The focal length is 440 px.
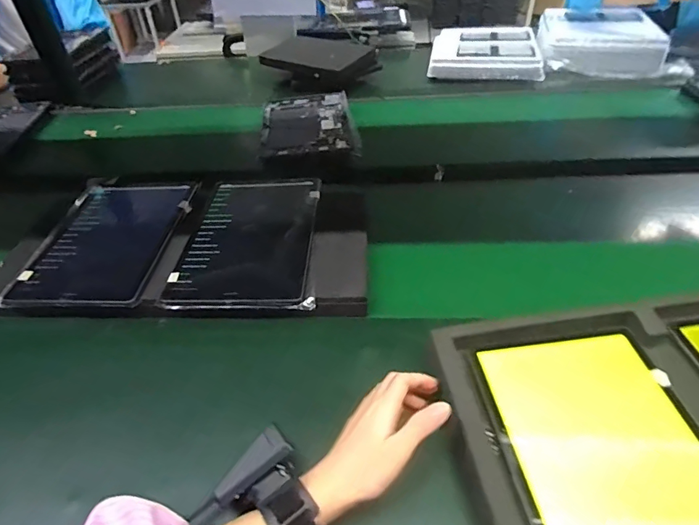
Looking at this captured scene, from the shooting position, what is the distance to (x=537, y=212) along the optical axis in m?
0.717

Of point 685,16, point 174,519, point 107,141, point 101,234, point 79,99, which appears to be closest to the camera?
point 174,519

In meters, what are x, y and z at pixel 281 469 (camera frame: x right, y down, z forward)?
(-0.056, 0.166, 0.358)

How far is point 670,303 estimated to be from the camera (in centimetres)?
46.5

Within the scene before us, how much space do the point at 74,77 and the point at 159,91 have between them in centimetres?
56.5

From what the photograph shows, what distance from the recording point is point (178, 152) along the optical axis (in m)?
1.004

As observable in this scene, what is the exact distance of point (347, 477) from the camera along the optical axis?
13.35 inches

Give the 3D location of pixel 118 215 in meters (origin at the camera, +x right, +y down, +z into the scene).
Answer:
(-0.336, -0.069, 0.625)

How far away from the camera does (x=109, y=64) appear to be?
3.744 feet

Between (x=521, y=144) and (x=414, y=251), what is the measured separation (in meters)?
0.727

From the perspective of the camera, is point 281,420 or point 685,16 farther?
point 685,16

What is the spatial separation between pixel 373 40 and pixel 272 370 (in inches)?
42.93

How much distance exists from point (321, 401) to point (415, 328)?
14.5 centimetres

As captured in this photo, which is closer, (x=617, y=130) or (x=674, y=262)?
(x=674, y=262)

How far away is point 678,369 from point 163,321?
1.759 ft

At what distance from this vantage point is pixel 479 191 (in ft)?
2.395

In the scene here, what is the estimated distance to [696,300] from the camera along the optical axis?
468 millimetres

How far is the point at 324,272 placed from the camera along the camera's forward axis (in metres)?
0.530

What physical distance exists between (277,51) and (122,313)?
33.51 inches

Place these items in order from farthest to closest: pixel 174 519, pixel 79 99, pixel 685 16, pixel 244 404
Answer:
1. pixel 685 16
2. pixel 79 99
3. pixel 244 404
4. pixel 174 519

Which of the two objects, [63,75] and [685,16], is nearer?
[63,75]

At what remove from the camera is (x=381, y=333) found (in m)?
0.540

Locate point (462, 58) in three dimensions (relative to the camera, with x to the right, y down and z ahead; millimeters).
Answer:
(257, -469, 1010)
